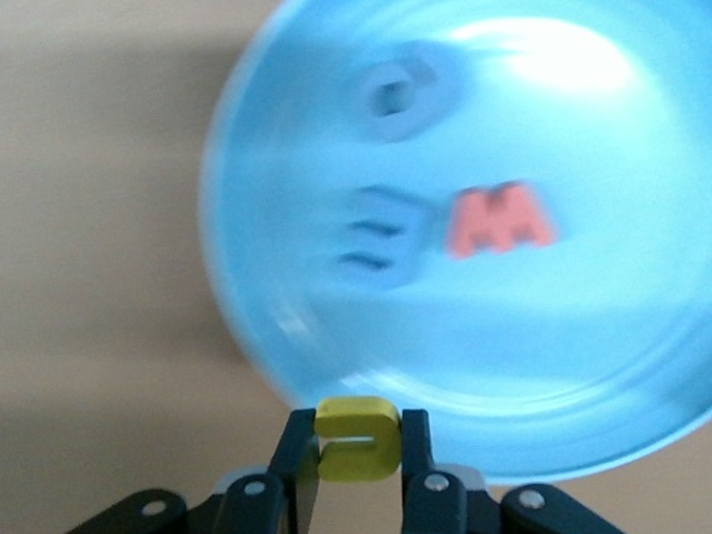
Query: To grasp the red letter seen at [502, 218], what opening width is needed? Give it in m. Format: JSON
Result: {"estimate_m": 0.022}
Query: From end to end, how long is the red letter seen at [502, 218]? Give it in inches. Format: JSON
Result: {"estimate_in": 1.2}
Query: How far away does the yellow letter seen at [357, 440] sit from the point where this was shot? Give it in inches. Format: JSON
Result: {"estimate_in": 5.8}
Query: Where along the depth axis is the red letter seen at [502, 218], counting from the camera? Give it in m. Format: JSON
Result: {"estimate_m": 0.189}
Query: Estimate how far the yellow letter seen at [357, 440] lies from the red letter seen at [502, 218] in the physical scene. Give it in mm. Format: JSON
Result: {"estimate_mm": 87}
